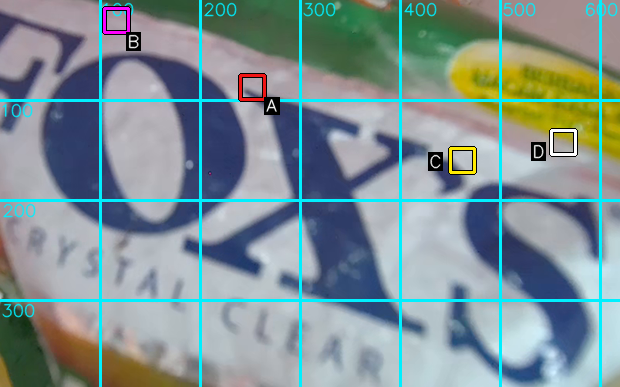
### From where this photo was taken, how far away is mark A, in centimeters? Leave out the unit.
5.5

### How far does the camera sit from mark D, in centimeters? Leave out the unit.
6.3

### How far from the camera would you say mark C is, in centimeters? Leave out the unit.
5.8

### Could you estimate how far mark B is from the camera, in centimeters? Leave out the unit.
5.5

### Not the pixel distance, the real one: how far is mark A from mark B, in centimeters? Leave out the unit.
1.7

